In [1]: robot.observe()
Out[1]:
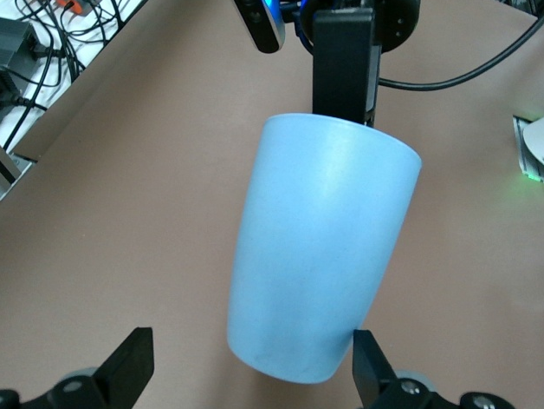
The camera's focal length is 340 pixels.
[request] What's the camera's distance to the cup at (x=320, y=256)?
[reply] It's 5.4 inches away.
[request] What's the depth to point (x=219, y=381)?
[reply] Estimated at 16.8 inches.
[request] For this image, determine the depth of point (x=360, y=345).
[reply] That's 5.3 inches.
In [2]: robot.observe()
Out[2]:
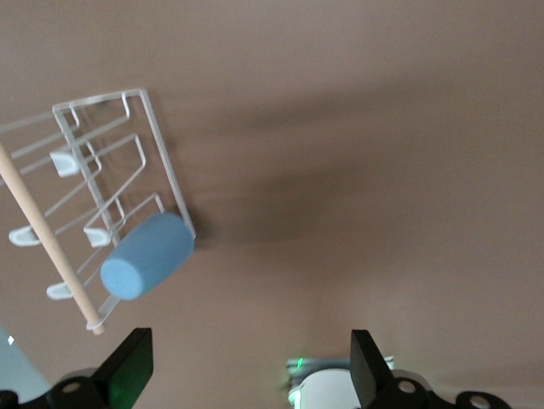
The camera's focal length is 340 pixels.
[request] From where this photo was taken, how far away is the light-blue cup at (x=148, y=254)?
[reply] 15.4 inches.
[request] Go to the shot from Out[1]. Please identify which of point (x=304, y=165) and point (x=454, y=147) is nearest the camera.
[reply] The closer one is point (x=304, y=165).
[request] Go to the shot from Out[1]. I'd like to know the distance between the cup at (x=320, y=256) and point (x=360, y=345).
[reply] It's about 1.5 inches.
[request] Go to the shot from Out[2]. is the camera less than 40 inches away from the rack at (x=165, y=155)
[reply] yes
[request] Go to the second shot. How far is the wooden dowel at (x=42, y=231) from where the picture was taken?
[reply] Approximately 12.9 inches.
